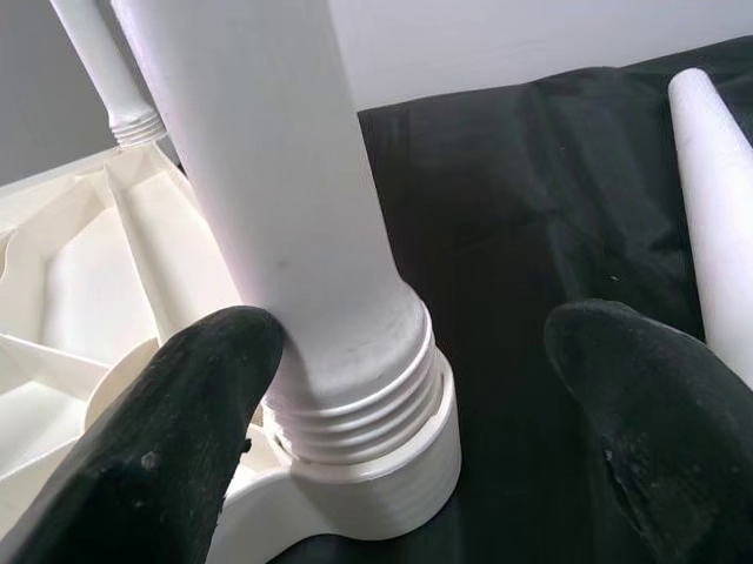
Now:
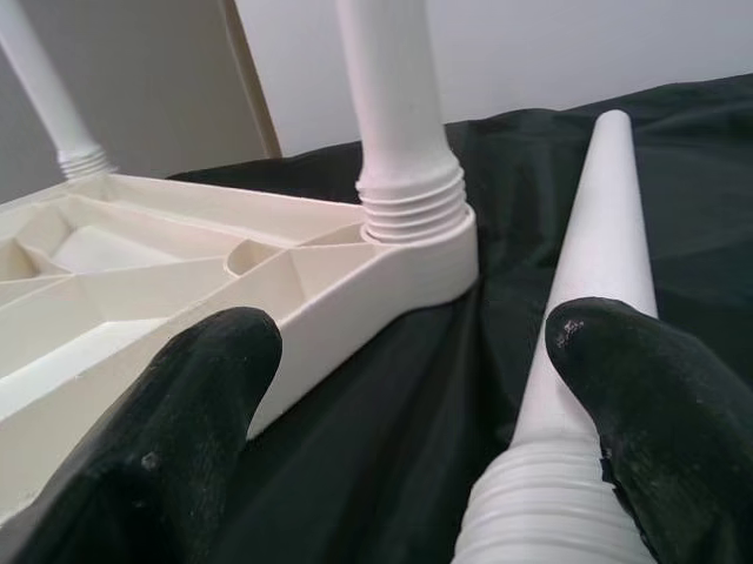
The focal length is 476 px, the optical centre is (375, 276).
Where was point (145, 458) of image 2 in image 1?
on the gripper
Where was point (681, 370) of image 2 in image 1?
on the gripper
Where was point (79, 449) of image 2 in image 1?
on the gripper
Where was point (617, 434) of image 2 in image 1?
on the gripper
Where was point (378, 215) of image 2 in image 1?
moved
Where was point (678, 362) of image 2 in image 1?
on the gripper
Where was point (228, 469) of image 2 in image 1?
on the gripper
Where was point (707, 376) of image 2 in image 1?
on the gripper
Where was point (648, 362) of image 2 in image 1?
on the gripper
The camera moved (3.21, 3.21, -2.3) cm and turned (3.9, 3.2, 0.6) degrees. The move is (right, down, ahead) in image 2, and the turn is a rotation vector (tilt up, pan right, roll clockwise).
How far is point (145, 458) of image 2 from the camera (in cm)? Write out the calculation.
Match in image 1: it moves with the camera, so can't triangulate
Estimated depth ≈ 5.8 cm
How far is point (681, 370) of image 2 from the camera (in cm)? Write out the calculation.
Match in image 1: it moves with the camera, so can't triangulate
Estimated depth ≈ 6.8 cm
